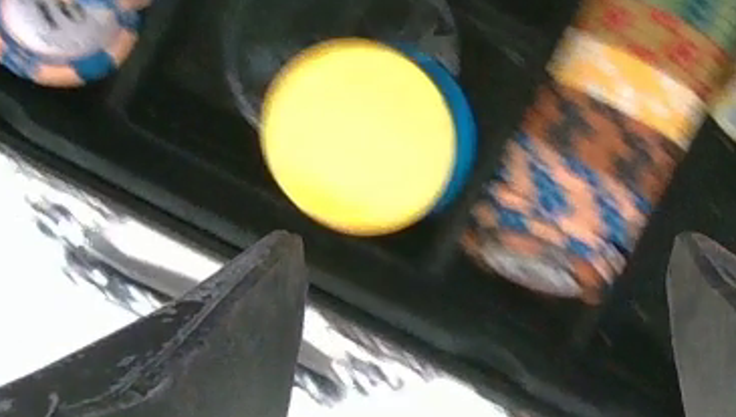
sensor-to-spot at pixel 513,17 distance: 239 mm
3D distance between the spot at pixel 722,55 and the spot at pixel 148,353: 171 mm
the spot at pixel 148,353 distance from viewpoint: 97 mm
the spot at pixel 664,293 depth from viewpoint: 254 mm
the spot at pixel 287,115 camera range: 236 mm
true distance the spot at pixel 478,375 to the spot at pixel 664,293: 66 mm
